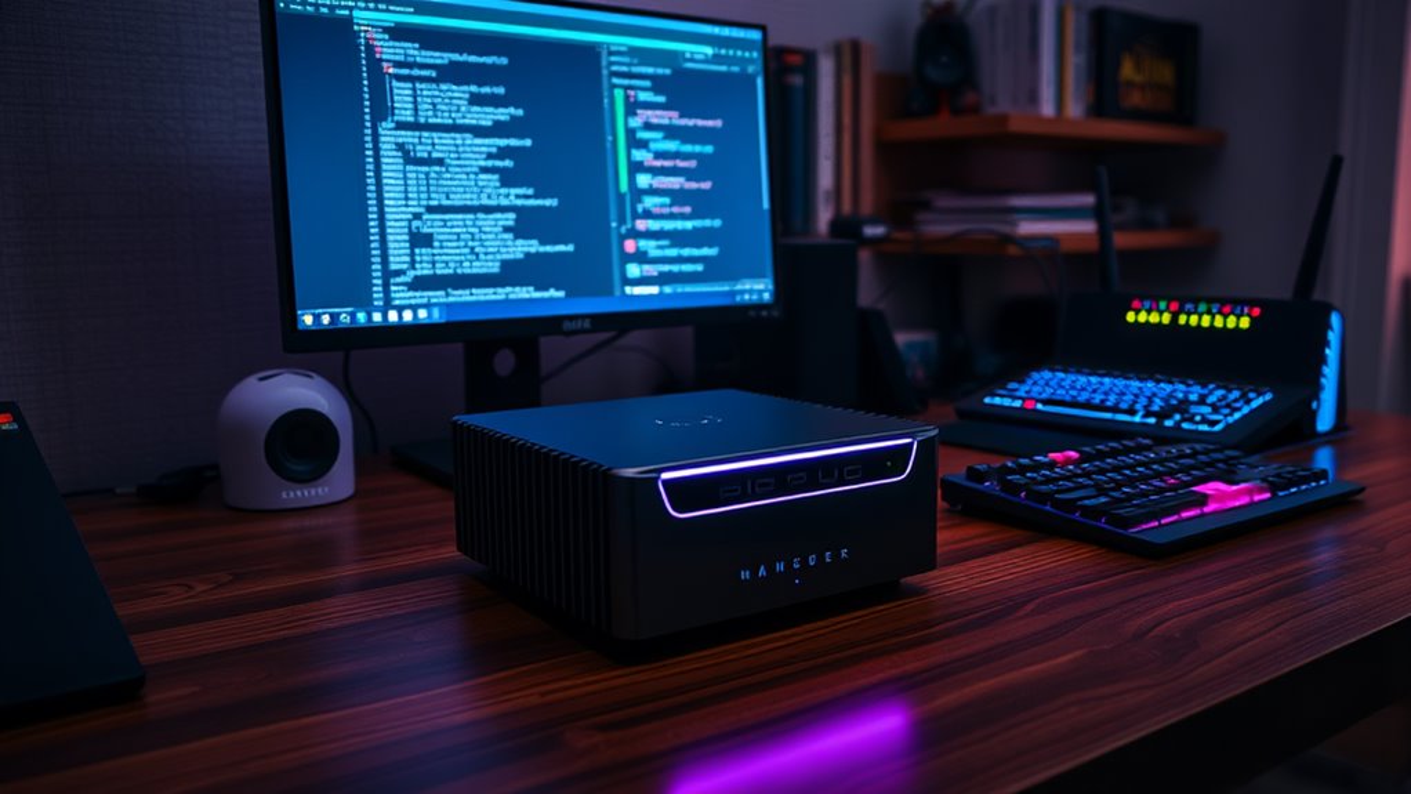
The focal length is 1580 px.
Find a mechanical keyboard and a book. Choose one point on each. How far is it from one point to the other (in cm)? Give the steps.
Mechanical keyboard: at (1145, 493), depth: about 115.1 cm
Book: at (793, 138), depth: about 167.2 cm
Offset in the image plane: about 41.2 cm
Depth offset = 167.2 - 115.1 = 52.1 cm
Distance = sqrt(offset in the image plane^2 + depth offset^2) = sqrt(41.2^2 + 52.1^2) = 66.4 cm
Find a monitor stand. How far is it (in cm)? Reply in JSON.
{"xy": [483, 394], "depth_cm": 138.5}
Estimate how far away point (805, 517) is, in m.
0.982
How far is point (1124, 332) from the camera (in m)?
1.546
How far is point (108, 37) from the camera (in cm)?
130.1
